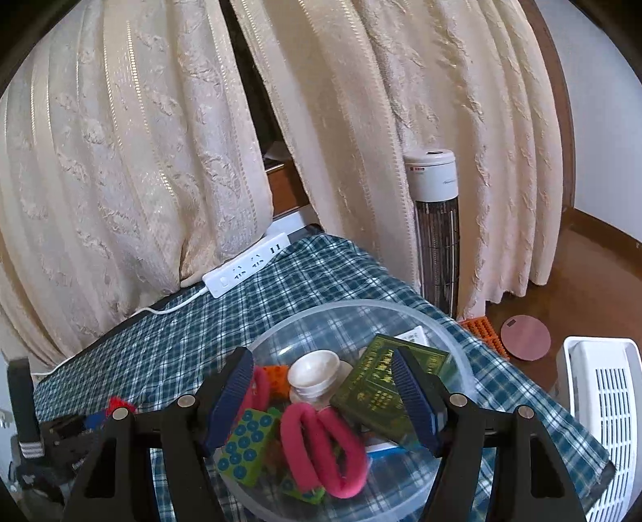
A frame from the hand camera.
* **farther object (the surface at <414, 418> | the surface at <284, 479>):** the surface at <284, 479>
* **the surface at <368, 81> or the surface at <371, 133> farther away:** the surface at <371, 133>
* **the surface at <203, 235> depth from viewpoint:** 0.504 metres
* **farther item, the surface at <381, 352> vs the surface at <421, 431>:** the surface at <381, 352>
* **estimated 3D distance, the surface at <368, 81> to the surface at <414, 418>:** 0.461 metres
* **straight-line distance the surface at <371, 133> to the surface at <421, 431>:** 0.449 metres
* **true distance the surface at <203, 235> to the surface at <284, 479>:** 0.487 metres
